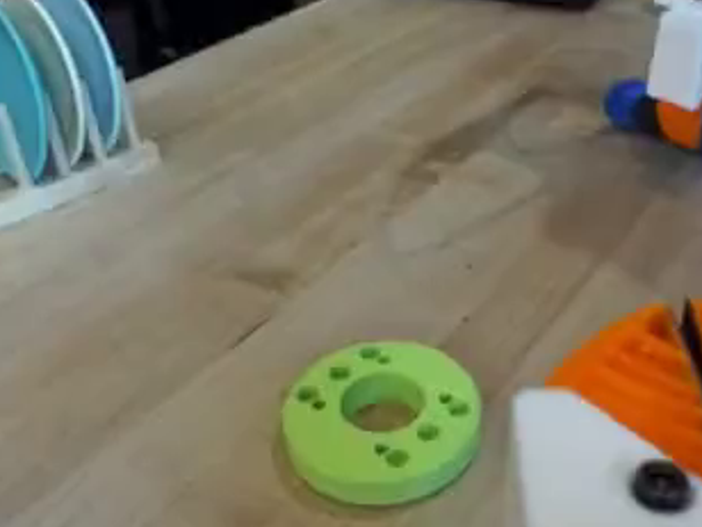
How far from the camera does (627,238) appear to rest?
0.496 meters

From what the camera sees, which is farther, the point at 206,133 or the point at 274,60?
the point at 274,60

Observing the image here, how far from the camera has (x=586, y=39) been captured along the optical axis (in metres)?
0.772

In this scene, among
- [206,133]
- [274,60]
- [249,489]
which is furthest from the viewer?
[274,60]

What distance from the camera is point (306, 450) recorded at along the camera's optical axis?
35.9 cm

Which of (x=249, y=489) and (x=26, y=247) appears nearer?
(x=249, y=489)

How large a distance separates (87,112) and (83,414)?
8.92 inches

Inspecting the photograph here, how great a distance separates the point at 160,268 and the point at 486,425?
22.8 cm

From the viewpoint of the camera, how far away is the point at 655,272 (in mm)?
466

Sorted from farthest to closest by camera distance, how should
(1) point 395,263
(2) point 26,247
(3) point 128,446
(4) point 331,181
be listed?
(4) point 331,181 > (2) point 26,247 > (1) point 395,263 > (3) point 128,446

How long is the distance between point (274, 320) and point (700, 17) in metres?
0.311

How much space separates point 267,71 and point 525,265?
0.358 metres

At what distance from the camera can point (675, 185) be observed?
1.780 feet

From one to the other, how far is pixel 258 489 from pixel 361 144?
319 mm

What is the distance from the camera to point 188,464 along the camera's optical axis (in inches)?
15.14

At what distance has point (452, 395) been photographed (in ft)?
1.232

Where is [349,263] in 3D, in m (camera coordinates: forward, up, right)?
(0.500, 0.000, 0.000)

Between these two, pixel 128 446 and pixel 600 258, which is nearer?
pixel 128 446

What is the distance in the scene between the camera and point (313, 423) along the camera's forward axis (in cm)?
37.0

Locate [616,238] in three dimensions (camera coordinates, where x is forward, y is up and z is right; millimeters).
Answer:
(497, 16, 164)

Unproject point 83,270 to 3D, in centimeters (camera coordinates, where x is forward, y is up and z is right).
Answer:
(51.6, -0.4, -15.3)

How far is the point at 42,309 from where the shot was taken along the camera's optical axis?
0.490 metres

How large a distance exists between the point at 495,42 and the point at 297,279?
0.397 meters
